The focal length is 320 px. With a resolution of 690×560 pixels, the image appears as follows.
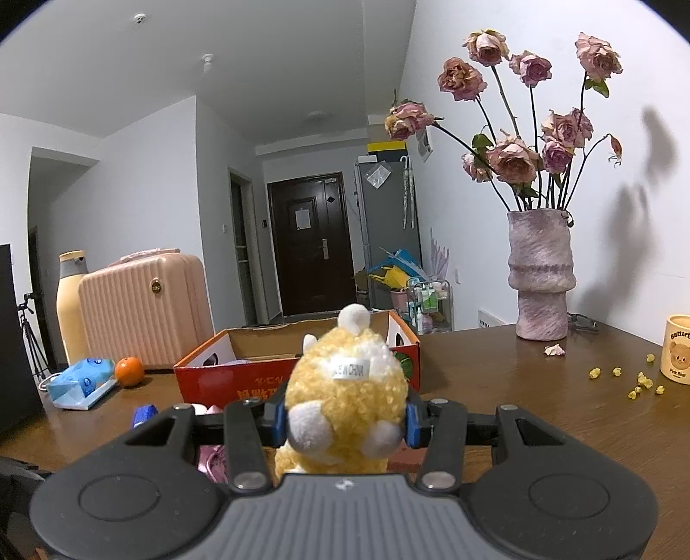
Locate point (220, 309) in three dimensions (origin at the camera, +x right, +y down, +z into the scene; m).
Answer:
(-1.247, -0.014, 3.031)

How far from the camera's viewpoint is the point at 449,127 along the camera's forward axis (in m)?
1.51

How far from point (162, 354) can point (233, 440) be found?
23.92 inches

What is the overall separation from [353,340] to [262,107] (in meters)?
3.93

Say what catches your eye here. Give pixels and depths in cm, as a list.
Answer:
- red cardboard box (224,379): 38.9 cm

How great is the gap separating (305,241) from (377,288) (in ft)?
7.19

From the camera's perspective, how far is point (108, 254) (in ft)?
8.88

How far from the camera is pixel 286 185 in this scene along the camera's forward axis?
472.3 centimetres

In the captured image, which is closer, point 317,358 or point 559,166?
point 317,358

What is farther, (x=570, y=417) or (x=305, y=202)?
(x=305, y=202)

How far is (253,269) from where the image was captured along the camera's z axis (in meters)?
4.16

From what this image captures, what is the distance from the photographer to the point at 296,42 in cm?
190.5

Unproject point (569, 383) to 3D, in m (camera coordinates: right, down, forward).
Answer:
(0.298, 0.097, 0.344)

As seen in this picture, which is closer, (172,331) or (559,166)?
(559,166)

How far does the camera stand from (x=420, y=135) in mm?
2156

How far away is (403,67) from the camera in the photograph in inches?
89.01

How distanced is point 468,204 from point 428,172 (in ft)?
2.90

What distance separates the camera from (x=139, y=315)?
55.6 centimetres
